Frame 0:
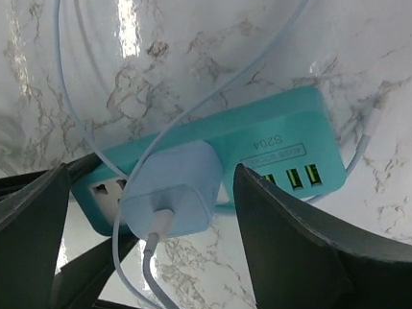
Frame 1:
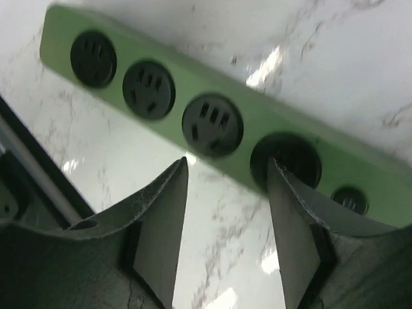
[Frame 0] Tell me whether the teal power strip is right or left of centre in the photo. Right
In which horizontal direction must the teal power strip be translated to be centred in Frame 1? Right
